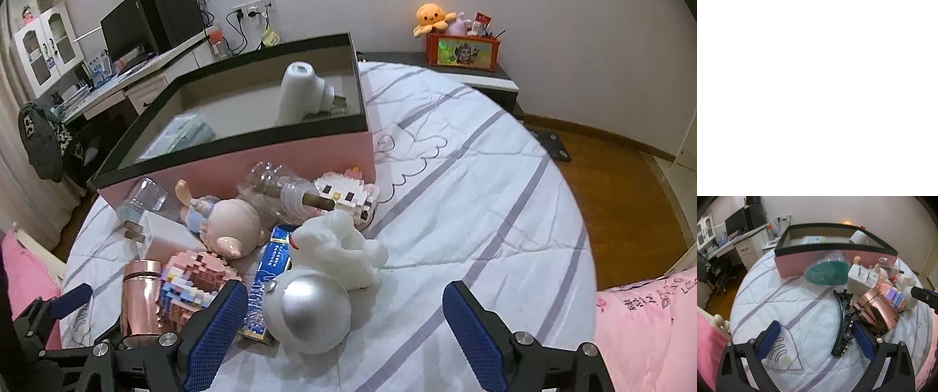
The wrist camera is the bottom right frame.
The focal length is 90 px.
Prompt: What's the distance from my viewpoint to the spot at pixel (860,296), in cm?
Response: about 12.8 cm

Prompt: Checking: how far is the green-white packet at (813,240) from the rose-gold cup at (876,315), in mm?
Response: about 200 mm

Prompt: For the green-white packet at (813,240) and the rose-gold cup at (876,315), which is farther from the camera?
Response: the green-white packet

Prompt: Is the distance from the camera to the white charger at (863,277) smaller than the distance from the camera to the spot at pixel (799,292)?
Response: yes

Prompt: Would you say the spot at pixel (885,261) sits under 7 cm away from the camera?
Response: no

